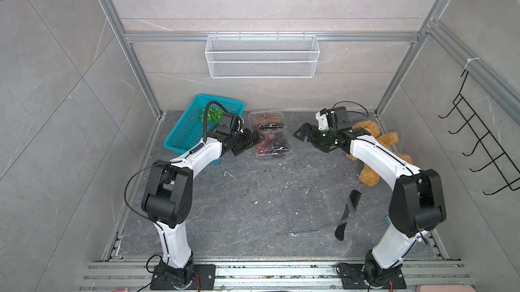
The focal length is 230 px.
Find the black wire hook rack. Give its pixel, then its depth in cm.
(499, 154), 63.2 cm
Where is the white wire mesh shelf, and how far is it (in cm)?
(224, 60), 95.5 cm
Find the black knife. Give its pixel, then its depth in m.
(354, 196), 0.947 m
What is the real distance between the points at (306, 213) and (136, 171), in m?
0.775
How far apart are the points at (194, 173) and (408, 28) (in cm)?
98.5
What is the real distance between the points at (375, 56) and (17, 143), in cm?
124.1
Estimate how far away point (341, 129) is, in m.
0.722
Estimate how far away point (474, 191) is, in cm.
74.2
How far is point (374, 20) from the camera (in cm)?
90.2
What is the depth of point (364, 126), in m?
1.037
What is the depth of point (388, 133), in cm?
98.8
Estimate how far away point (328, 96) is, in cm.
119.0
